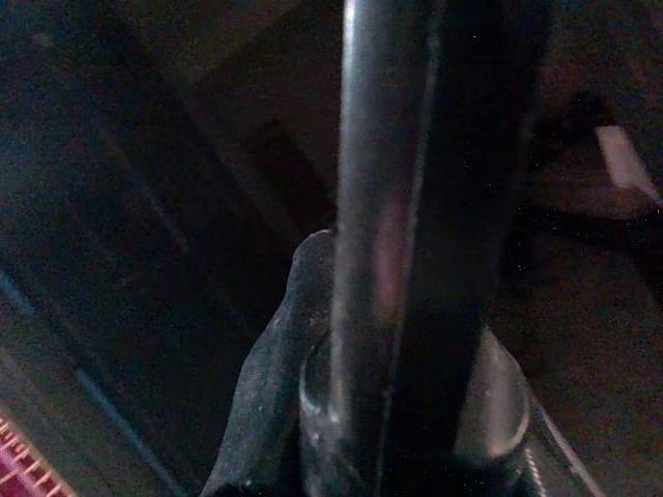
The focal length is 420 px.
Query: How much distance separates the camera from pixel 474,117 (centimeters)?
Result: 5.1
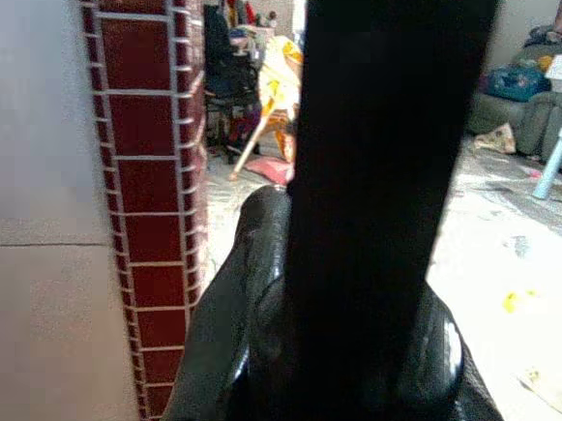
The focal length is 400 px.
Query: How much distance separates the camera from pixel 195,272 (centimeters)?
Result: 37.6
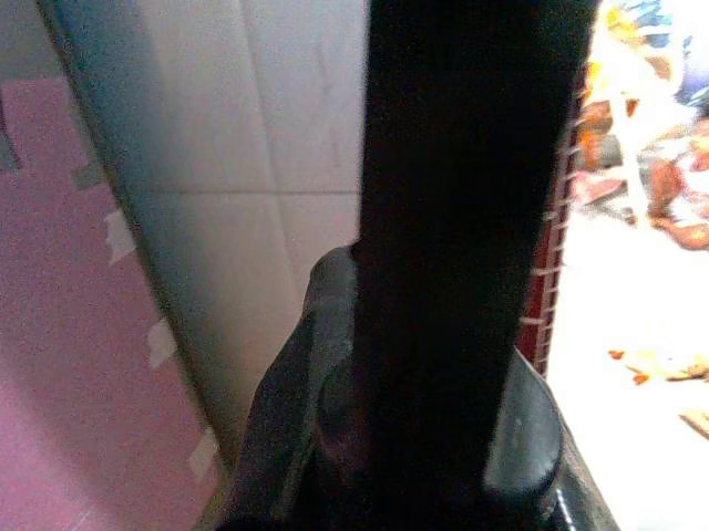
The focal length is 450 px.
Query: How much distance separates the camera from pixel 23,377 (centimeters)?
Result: 29.9
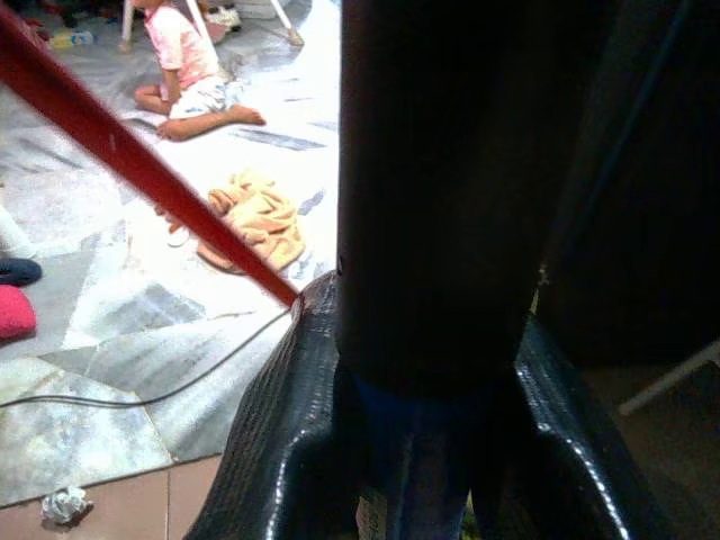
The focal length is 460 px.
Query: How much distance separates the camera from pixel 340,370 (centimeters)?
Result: 6.2
